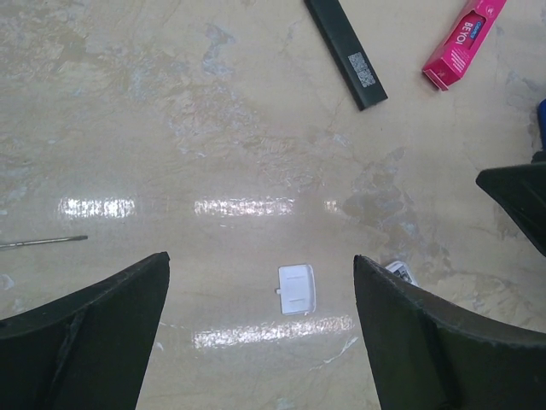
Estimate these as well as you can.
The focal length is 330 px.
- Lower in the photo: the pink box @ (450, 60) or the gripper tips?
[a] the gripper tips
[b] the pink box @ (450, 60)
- [a] the gripper tips
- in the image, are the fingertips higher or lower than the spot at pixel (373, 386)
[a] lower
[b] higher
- [b] higher
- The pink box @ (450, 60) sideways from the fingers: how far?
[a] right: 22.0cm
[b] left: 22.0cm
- [a] right: 22.0cm
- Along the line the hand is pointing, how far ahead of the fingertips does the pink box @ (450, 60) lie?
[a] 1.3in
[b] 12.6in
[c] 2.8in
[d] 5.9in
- [b] 12.6in
